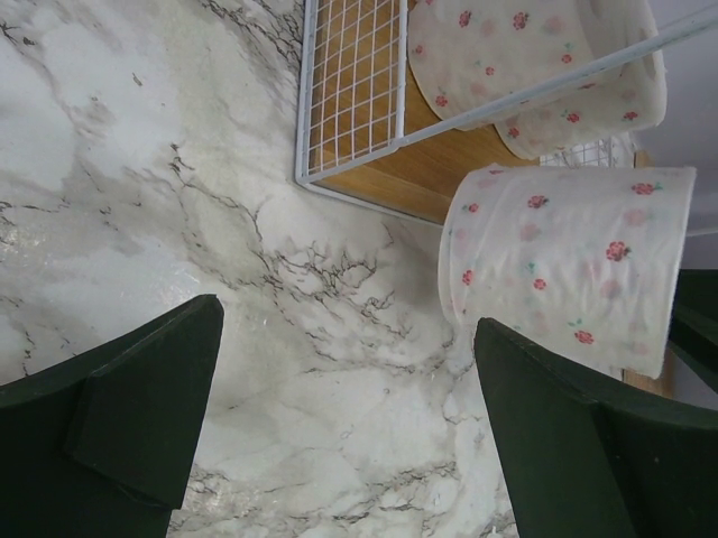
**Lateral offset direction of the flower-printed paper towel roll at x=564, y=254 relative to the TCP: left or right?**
right

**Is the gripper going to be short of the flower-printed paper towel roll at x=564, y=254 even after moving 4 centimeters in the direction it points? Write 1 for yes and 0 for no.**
1

